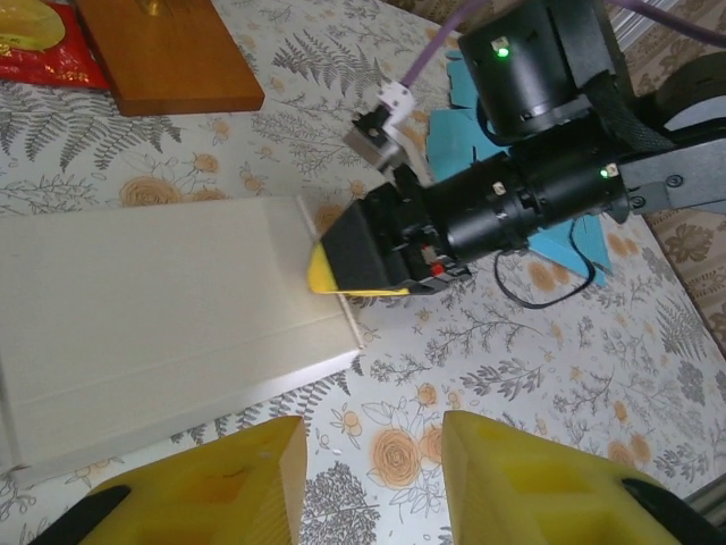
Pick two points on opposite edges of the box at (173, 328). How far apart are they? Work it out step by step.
Real size ≈ 13.6 cm
Endpoints: (164, 206), (182, 429)
Apparent size = √((182 - 164)² + (429 - 206)²) = 224 px
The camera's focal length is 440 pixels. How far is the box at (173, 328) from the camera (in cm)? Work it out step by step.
Distance = focal length × real size / apparent size = 440 × 13.6 / 224 = 26.7 cm
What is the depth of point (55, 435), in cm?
20.0
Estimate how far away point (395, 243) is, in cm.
26.7
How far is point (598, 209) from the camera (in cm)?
25.3
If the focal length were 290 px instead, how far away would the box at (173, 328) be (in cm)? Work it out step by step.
Distance = focal length × real size / apparent size = 290 × 13.6 / 224 = 17.6 cm
